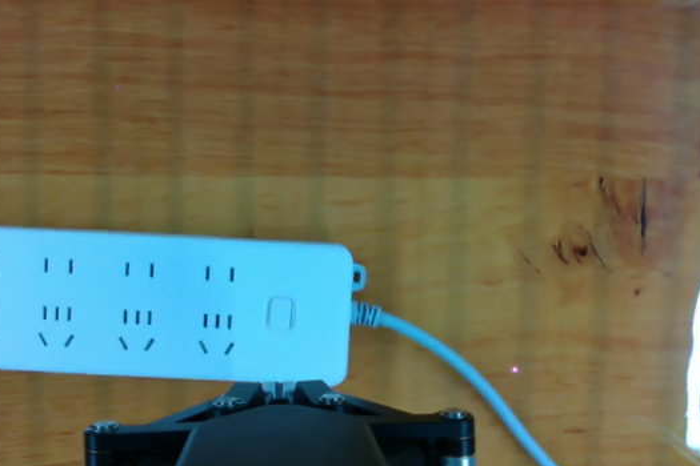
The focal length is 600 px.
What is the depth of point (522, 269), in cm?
33.5
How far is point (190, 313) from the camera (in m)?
0.31
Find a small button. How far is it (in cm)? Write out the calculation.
Pixel: (279, 316)
Edge pixels: (281, 296), (281, 330)
Apparent size = 330 - 296 = 34 px
True size ~ 1.8 cm
Distance = focal length * true size / apparent size = 600 * 1.8 / 34 = 31.8 cm
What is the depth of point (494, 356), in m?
0.34
